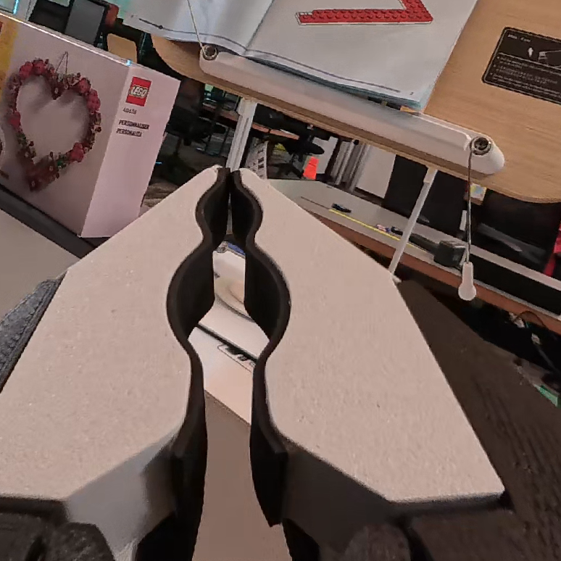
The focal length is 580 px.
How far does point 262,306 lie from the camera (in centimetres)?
10.6

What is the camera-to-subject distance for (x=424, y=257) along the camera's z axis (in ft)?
5.269

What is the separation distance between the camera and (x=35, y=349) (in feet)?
0.269

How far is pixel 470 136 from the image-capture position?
1.139 ft

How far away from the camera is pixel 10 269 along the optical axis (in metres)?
0.355

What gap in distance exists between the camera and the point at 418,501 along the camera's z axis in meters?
0.068
